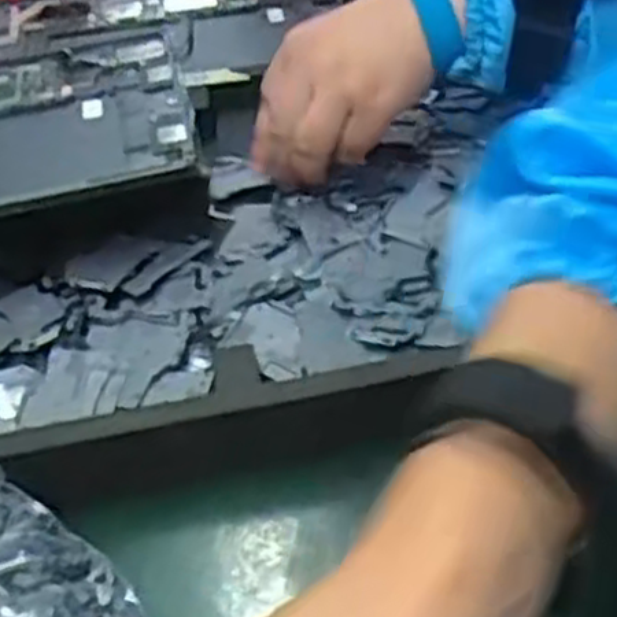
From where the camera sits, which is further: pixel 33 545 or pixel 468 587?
pixel 33 545

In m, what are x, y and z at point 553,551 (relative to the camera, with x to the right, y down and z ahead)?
(0.057, 0.057, 0.238)

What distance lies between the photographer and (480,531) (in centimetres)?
22.4

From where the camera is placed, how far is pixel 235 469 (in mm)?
475

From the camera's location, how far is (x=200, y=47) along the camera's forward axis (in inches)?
29.59

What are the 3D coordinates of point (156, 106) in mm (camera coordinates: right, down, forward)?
(-83, -112, 578)

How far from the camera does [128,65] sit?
0.62 meters

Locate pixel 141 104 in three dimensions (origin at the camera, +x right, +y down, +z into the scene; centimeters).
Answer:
(-9.2, -11.3, 58.4)

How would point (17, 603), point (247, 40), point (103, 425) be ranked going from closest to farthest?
point (17, 603) → point (103, 425) → point (247, 40)

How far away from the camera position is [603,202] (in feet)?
0.92

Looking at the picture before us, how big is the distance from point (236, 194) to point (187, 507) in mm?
197

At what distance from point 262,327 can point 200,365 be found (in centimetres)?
3.4

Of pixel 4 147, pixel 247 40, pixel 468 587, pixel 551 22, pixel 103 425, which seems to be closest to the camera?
pixel 468 587

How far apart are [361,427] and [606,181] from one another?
218mm

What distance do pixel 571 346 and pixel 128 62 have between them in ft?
1.36

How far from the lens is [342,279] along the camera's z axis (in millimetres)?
516

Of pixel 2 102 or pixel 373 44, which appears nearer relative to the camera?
pixel 373 44

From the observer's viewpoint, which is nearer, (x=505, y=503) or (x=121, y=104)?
(x=505, y=503)

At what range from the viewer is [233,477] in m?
0.48

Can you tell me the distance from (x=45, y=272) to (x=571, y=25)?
0.30m

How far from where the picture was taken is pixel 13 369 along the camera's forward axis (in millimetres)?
500

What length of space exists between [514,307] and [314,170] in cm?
26.6

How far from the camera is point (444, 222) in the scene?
530 mm
